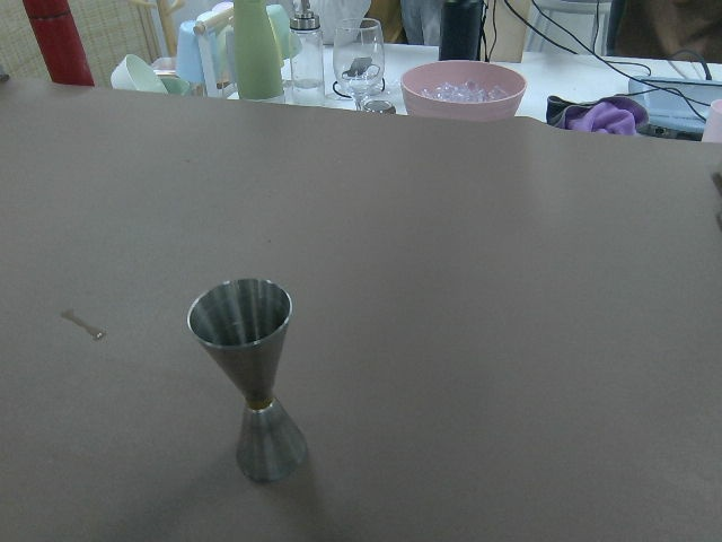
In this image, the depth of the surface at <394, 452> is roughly 31.3 cm.
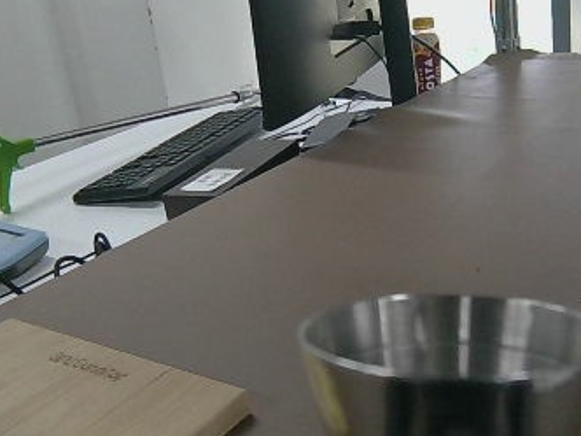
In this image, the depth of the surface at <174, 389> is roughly 51.4 cm.
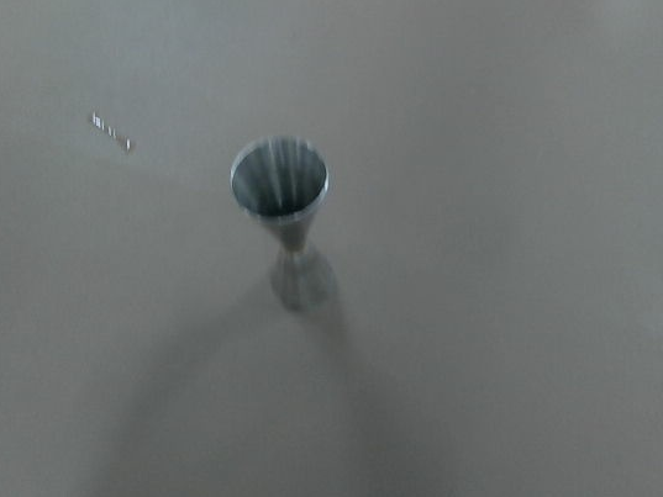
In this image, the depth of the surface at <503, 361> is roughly 34.5 cm.
